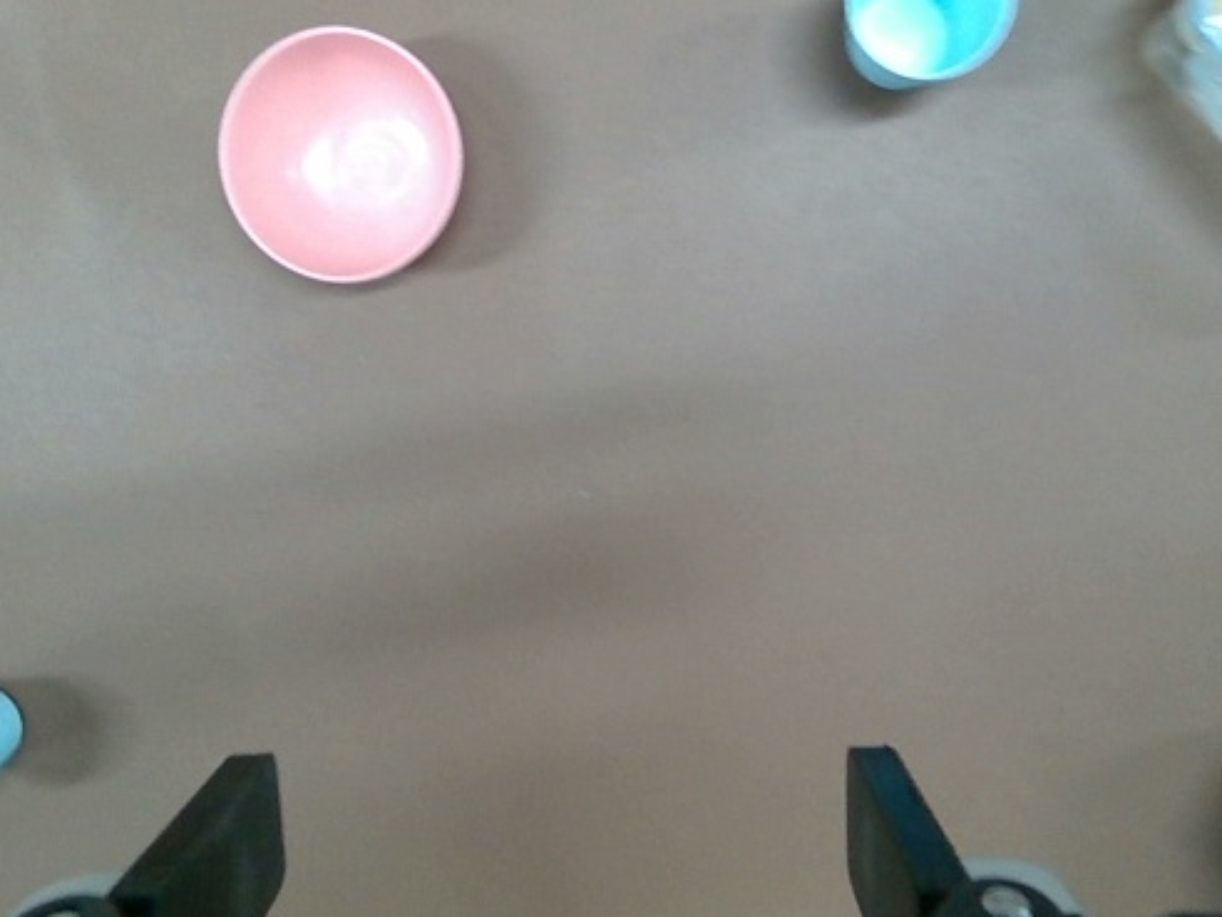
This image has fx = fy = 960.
If the arm reached for the image centre instead of the pink bowl seen at [341, 157], which way would it be off from the pink bowl seen at [341, 157], left or right? right
After spinning the image a half circle, would the pink bowl seen at [341, 157] lie left or right of centre? right
